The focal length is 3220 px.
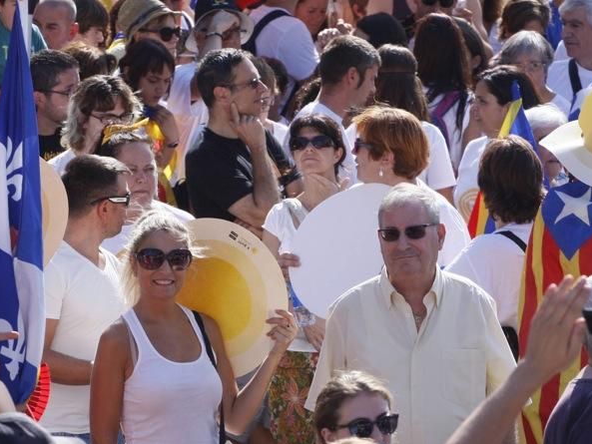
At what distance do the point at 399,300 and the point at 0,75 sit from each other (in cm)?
592

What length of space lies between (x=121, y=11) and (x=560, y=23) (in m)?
3.34

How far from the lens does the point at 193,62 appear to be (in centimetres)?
1821

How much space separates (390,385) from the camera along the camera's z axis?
33.9 ft

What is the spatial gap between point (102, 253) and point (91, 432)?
1.54 metres

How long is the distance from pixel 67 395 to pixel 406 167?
2198 mm

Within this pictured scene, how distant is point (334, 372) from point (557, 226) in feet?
4.79

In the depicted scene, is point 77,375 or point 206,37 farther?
point 206,37

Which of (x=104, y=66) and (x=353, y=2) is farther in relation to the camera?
(x=353, y=2)

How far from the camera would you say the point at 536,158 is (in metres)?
12.3

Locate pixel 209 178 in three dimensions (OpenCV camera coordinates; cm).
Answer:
(-37, -19, 1371)

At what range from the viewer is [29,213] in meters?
9.80

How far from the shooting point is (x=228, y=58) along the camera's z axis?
1423cm

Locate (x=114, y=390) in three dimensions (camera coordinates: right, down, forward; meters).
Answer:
(-0.58, 0.54, 10.28)

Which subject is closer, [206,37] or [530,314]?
[530,314]

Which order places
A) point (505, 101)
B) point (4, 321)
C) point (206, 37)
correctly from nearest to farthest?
point (4, 321) < point (505, 101) < point (206, 37)

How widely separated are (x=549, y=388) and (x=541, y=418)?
13 cm

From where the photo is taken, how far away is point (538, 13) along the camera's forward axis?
18851 mm

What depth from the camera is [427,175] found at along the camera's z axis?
14.2m

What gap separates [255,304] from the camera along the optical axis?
1106 cm

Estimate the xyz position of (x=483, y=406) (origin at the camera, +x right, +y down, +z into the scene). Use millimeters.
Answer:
(399, 392, 6848)

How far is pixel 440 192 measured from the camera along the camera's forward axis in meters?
14.5

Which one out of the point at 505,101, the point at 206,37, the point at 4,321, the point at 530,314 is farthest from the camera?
the point at 206,37
